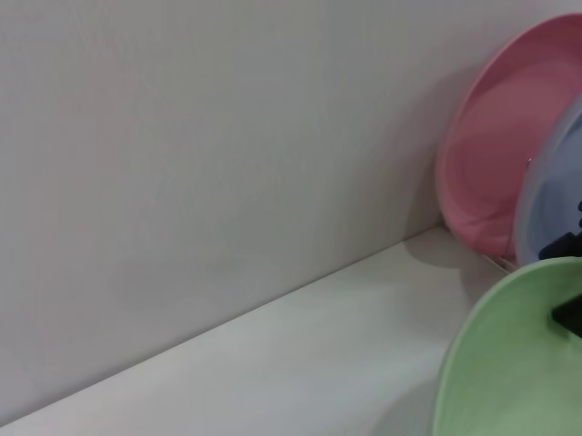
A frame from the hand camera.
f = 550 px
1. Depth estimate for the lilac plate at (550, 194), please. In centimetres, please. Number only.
37.3
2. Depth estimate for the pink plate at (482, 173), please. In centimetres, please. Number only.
44.0
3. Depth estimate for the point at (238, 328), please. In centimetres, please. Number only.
45.0
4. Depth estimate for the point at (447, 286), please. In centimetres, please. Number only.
45.6
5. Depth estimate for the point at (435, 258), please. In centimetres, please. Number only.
48.4
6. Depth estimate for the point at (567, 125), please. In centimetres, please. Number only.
32.5
